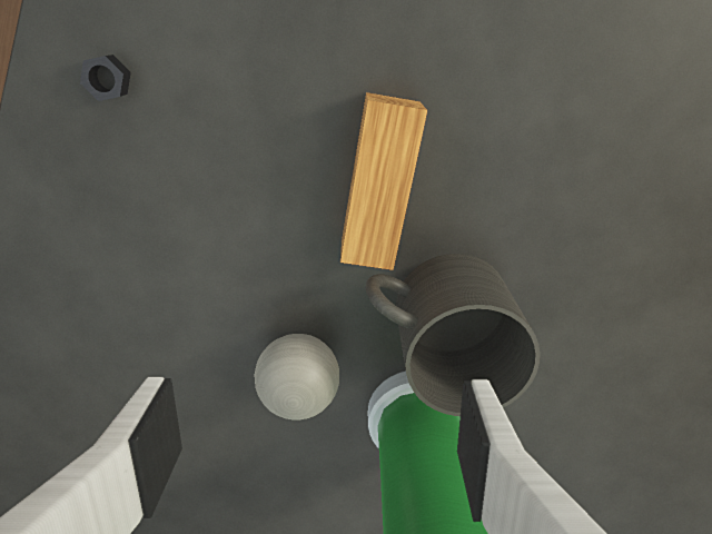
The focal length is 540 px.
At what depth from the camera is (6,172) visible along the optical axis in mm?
388

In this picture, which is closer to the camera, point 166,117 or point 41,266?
point 166,117

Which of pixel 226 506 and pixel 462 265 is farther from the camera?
pixel 226 506

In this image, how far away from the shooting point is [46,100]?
1.206 feet

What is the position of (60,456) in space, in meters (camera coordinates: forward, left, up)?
(0.500, 0.275, -0.176)

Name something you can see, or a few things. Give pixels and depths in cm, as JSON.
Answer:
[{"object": "mug", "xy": [460, 333], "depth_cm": 44.4}, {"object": "block", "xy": [382, 179], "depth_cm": 35.3}, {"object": "ball", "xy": [297, 376], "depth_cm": 39.2}, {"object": "nut", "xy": [92, 78], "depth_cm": 35.5}]

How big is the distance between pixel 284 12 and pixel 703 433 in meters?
0.508

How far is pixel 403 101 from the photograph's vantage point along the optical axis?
1.164 ft

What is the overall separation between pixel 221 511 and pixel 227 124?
1.239 feet

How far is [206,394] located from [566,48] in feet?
1.283

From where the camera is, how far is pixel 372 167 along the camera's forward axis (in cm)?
35.0

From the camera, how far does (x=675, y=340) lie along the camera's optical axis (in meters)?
0.454

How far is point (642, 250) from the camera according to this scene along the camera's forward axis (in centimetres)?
41.9

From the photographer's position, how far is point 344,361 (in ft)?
1.506

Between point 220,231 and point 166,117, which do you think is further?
point 220,231

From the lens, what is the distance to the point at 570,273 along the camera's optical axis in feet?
1.399

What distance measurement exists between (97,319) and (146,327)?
0.039 meters

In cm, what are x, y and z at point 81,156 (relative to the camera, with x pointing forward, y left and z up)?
(38.4, 19.6, 7.9)
